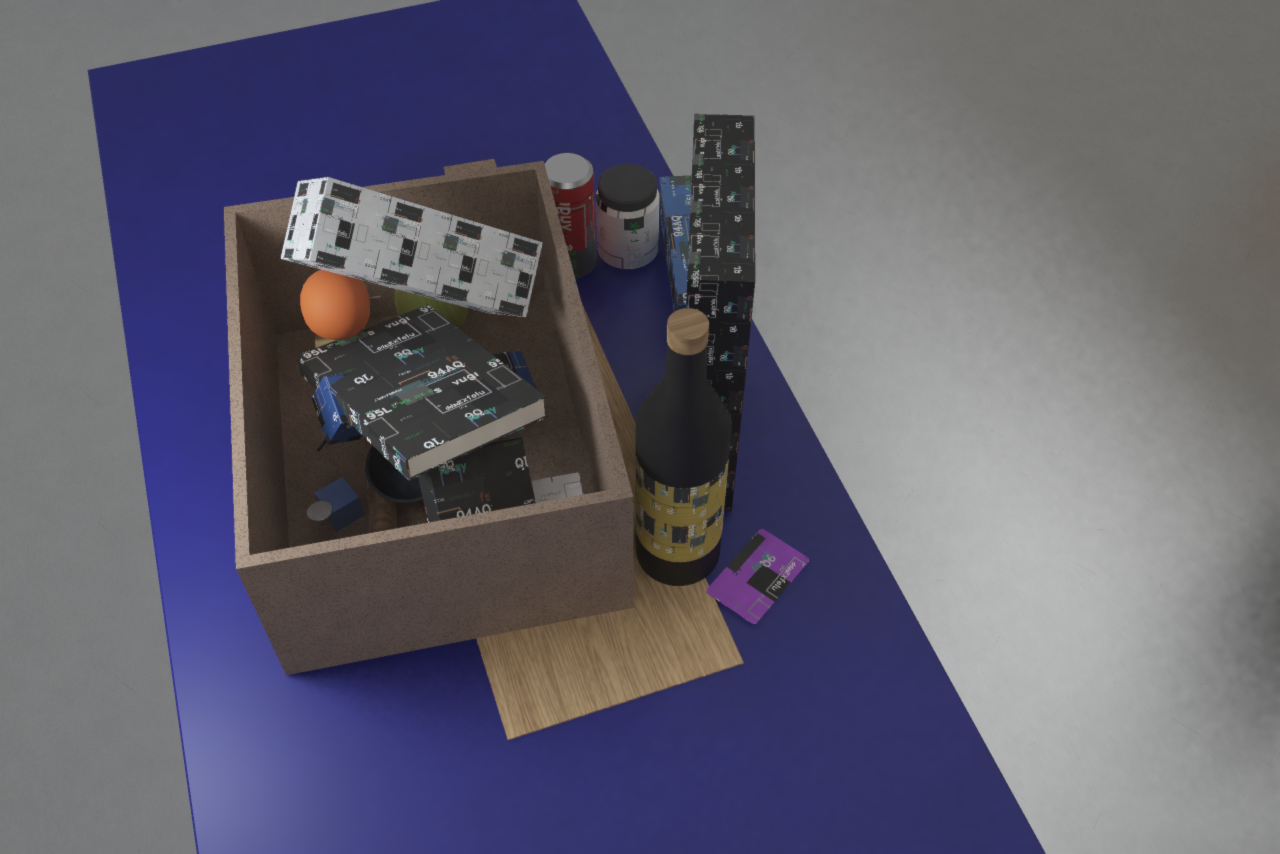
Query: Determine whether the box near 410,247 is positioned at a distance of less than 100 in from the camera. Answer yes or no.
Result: Yes.
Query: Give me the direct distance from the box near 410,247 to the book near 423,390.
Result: Around 4.7 in.
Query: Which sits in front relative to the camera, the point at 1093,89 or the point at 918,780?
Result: The point at 918,780.
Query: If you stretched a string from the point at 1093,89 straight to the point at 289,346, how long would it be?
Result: Around 92.6 in.
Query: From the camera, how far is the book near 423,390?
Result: Around 42.7 in.
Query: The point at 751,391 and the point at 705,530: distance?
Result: Around 9.5 in.
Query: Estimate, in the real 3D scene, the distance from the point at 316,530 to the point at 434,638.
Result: Around 6.6 in.
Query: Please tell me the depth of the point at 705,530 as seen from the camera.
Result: Around 42.2 in.
